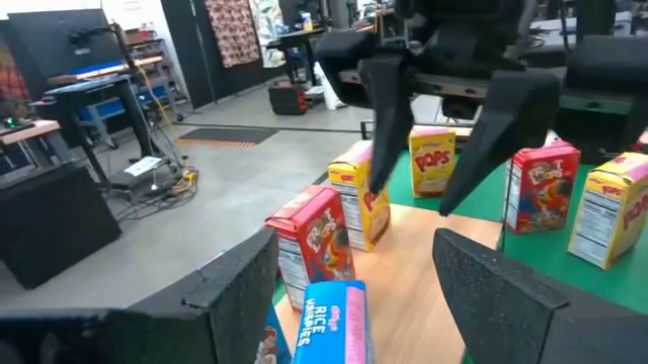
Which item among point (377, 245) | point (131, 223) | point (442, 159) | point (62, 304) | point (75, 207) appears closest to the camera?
point (377, 245)

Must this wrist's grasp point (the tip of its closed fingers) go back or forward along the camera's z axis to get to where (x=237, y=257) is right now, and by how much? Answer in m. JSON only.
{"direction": "back", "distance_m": 0.028}

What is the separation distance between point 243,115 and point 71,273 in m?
3.218

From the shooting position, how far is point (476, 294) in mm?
81

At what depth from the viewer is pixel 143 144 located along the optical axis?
10.439 feet

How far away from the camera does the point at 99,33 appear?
3314 mm

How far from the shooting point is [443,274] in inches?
3.86

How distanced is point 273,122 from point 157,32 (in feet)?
8.128

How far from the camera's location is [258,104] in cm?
527.1

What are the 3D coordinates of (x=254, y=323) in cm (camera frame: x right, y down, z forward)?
(-1.9, 3.5, 8.4)

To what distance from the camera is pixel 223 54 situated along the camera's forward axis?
5.563 m

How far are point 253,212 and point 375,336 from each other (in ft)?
7.177

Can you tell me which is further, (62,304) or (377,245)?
(62,304)

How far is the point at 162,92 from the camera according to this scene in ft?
16.125

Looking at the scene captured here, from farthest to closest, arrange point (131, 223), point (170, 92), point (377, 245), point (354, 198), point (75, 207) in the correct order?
point (170, 92) > point (131, 223) > point (75, 207) > point (377, 245) > point (354, 198)

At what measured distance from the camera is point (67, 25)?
3.224 m

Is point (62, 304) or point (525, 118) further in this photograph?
point (62, 304)

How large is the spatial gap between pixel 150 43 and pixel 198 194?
10.977 feet

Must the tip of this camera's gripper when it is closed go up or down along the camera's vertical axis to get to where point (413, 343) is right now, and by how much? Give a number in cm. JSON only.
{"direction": "down", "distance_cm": 12.9}

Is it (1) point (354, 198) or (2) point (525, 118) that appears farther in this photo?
(1) point (354, 198)

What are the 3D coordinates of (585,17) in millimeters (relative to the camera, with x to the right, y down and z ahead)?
(371, -240, 465)

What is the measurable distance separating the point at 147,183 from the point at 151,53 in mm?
2750

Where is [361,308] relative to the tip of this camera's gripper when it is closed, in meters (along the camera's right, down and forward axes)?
(0.011, 0.056, 0.088)

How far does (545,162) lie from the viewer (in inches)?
16.62

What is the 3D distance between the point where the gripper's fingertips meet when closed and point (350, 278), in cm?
28.1

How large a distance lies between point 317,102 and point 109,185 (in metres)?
2.792

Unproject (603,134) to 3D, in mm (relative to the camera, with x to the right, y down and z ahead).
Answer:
(151, -28, 177)
